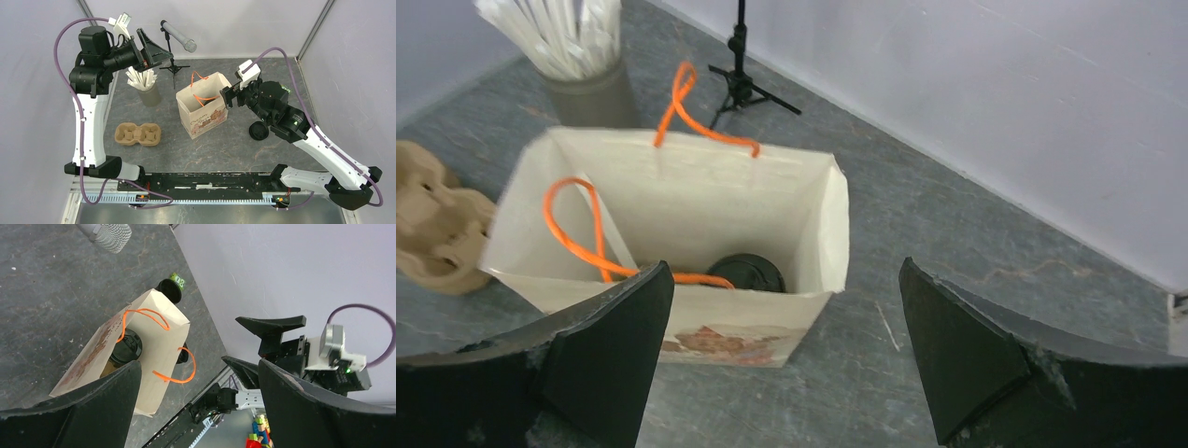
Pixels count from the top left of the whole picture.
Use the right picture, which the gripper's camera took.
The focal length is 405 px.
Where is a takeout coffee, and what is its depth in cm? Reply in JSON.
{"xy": [746, 272], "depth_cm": 41.4}
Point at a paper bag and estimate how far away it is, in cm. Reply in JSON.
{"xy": [704, 199], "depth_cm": 36.3}
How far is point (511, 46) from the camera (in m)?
0.68
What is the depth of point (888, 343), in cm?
52.3
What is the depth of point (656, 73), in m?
0.70
